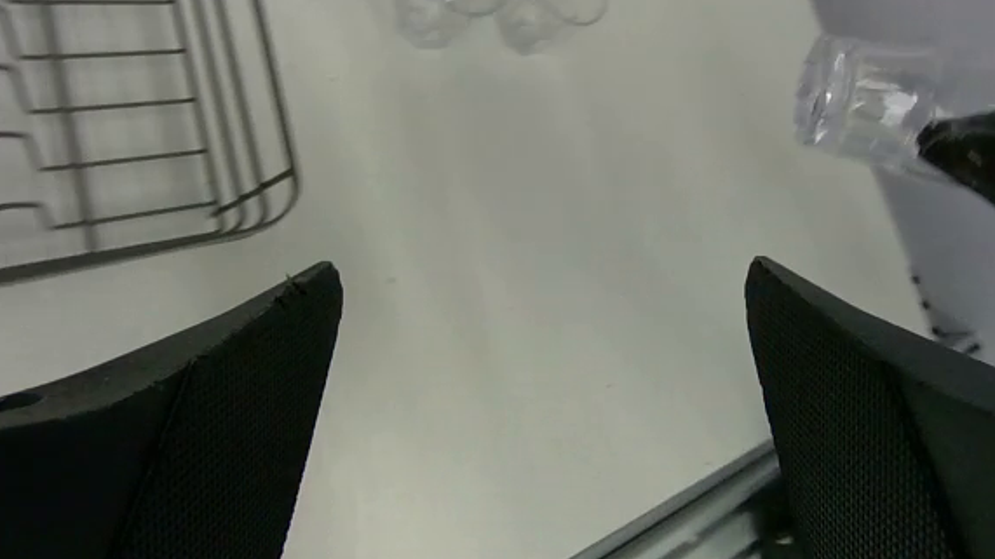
Q1. find the forward offset of the dish rack at [135, 138] from the fingertips along the approach axis
Measure in centimeters.
A1. Around 18.1 cm.

Q2. I need to center on the dish rack at [135, 138]. Shift left or right?
A2. Left.

